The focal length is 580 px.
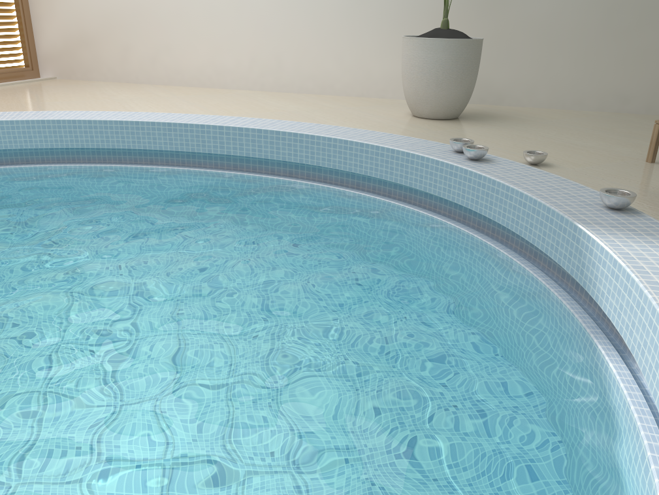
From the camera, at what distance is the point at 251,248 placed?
2.81m

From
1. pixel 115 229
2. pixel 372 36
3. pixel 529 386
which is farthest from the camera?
pixel 372 36

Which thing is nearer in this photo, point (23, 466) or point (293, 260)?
point (23, 466)

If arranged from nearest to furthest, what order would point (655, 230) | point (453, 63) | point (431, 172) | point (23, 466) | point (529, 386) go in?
1. point (23, 466)
2. point (529, 386)
3. point (655, 230)
4. point (431, 172)
5. point (453, 63)

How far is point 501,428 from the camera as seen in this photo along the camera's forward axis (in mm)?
1626

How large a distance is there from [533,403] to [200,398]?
3.26ft

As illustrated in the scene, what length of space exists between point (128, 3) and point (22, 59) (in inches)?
66.2

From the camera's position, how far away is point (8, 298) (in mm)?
2272

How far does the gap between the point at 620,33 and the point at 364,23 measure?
92.7 inches

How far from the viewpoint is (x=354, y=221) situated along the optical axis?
3.20 m

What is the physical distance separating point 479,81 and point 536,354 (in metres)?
4.26

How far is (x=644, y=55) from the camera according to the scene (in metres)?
5.22

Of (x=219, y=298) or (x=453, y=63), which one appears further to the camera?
(x=453, y=63)

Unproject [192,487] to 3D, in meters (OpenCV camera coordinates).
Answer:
(-0.33, 0.58, 1.40)

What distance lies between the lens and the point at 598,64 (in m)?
5.34

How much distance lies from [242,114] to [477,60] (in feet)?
6.48

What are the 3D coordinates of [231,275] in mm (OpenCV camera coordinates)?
(-426, 122, 2518)

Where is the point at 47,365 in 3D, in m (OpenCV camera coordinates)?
(-0.90, 0.38, 1.85)

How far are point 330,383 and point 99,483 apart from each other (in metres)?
0.70

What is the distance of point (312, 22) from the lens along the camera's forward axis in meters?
5.90

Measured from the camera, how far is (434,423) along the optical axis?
64.5 inches

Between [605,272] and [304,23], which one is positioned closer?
[605,272]

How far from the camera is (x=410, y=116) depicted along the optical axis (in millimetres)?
4965
